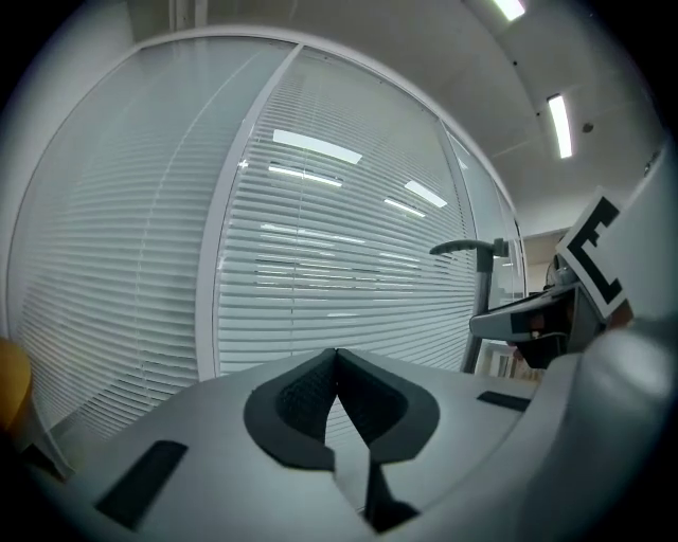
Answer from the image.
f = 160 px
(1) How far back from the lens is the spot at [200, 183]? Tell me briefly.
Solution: The spot at [200, 183] is at a depth of 9 in.
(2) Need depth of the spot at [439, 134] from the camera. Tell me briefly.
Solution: The spot at [439, 134] sits 27 in from the camera.
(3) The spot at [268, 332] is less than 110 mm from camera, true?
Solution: no
